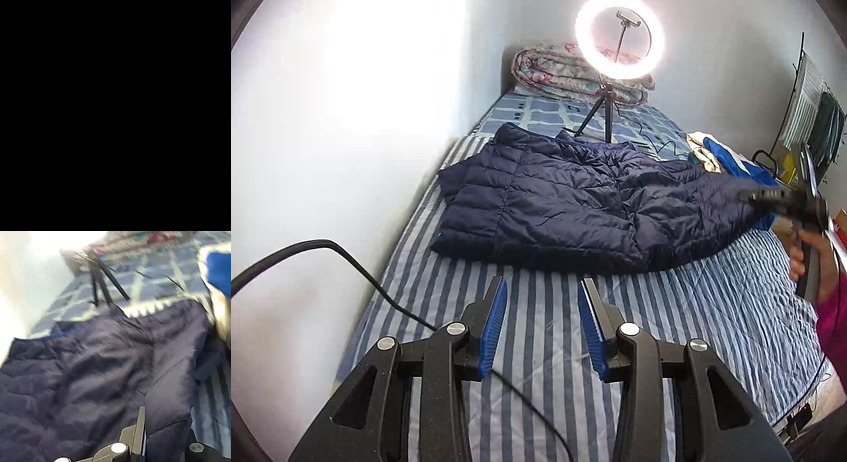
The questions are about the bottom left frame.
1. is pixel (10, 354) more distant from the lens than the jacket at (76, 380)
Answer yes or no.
Yes
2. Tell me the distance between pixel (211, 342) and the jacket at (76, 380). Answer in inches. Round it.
9 inches
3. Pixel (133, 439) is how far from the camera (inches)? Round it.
Maybe 3 inches.
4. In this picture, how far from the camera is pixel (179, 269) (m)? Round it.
0.62 metres from the camera.
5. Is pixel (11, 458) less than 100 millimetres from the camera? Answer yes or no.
No
